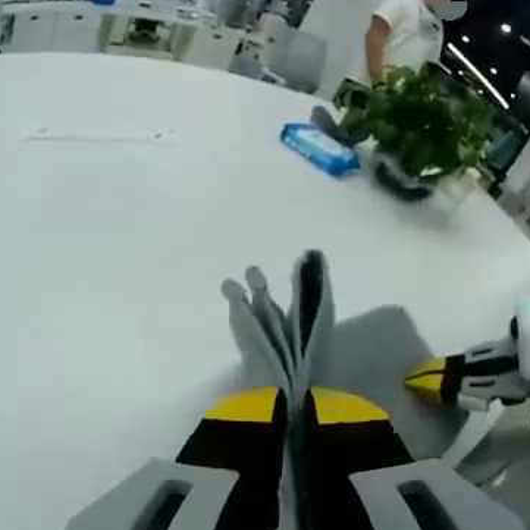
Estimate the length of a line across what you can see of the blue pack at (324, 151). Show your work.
Actual size: about 18.2 cm
Edges: (284, 126), (355, 171)
Size in pixels = sqrt((355 - 284)^2 + (171 - 126)^2) = 84 px
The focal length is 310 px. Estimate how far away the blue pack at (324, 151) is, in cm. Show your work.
Distance = focal length * actual size / size in pixels = 310 * 18.2 / 84 = 67.2 cm
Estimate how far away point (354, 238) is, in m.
0.48
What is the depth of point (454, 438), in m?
0.28
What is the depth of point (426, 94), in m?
0.56
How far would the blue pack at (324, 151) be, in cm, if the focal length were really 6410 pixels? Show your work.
Distance = focal length * actual size / size in pixels = 6410 * 18.2 / 84 = 1388.8 cm
